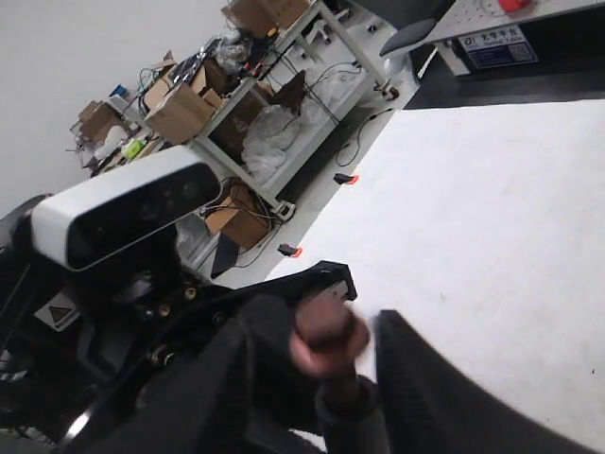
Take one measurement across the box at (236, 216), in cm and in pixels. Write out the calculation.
Real size: about 31.0 cm
Endpoints: (221, 203), (262, 237)
Size in pixels = sqrt((262 - 221)^2 + (237 - 203)^2) = 53 px
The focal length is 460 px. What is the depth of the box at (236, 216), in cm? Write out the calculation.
Distance = focal length * real size / size in pixels = 460 * 31.0 / 53 = 269.1 cm
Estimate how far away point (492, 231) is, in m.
0.491
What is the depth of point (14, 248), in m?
0.197
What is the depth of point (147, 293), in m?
0.222
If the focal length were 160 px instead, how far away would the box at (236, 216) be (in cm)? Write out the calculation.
Distance = focal length * real size / size in pixels = 160 * 31.0 / 53 = 93.6 cm
